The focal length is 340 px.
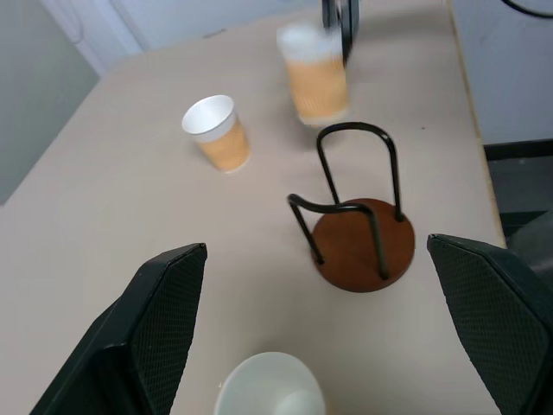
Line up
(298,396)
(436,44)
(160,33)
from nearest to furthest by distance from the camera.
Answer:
(298,396)
(436,44)
(160,33)

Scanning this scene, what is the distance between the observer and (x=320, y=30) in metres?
0.343

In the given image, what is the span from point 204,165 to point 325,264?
0.246 metres

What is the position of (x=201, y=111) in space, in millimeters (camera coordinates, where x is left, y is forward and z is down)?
(98, 444, -128)

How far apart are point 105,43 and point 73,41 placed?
0.092 m

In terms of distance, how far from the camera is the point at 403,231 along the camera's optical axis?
32.5cm

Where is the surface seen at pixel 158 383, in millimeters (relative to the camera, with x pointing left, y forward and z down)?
(24, 68, 35)

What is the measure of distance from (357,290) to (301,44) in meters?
0.241

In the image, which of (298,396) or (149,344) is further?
(298,396)

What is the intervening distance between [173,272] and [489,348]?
7.3 cm

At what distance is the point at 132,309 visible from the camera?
0.213ft

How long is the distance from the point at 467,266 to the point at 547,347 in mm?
27

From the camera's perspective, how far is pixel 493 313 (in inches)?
2.87

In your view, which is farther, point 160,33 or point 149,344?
point 160,33

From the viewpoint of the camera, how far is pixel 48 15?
2.919 ft

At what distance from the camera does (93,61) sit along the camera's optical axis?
39.40 inches

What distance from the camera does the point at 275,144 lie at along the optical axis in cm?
46.0

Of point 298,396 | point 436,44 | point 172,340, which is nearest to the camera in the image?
point 172,340

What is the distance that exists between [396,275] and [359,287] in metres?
0.035

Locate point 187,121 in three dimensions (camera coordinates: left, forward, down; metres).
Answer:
(0.114, 0.434, -0.112)

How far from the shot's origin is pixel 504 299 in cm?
6.9

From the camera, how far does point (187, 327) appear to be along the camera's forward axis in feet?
0.281

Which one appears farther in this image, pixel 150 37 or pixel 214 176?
pixel 150 37
